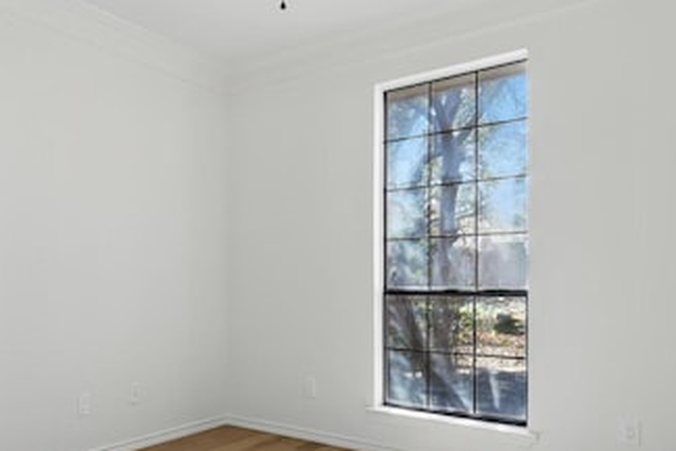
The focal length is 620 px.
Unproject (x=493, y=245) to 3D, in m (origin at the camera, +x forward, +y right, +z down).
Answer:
(4.06, 0.91, 0.14)

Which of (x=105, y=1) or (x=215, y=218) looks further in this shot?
(x=215, y=218)

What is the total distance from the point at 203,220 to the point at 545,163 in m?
2.35

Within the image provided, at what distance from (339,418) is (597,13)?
284 cm

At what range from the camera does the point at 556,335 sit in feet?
12.1

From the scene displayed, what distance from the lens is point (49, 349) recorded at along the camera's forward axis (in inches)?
133

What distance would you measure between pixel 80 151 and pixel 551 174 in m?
2.76

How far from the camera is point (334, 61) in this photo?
455 centimetres

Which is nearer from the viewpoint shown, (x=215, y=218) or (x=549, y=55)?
(x=549, y=55)

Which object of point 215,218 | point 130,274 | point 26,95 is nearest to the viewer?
point 26,95

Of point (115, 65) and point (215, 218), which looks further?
point (215, 218)

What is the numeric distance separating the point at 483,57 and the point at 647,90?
2.92 feet

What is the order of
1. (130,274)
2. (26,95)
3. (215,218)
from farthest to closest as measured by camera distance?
1. (215,218)
2. (130,274)
3. (26,95)

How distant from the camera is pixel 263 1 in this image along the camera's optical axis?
3.90m

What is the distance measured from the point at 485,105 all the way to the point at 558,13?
0.60 m

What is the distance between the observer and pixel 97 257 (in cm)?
377

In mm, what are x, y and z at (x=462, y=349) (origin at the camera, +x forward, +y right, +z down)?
(4092, 753, 798)

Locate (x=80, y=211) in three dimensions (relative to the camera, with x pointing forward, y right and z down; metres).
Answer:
(3.67, -1.61, -0.09)

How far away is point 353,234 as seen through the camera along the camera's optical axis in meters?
4.40

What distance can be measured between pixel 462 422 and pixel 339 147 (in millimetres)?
1998

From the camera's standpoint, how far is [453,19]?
13.6 ft

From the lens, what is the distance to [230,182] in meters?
4.96

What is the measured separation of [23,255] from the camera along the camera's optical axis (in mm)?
3289
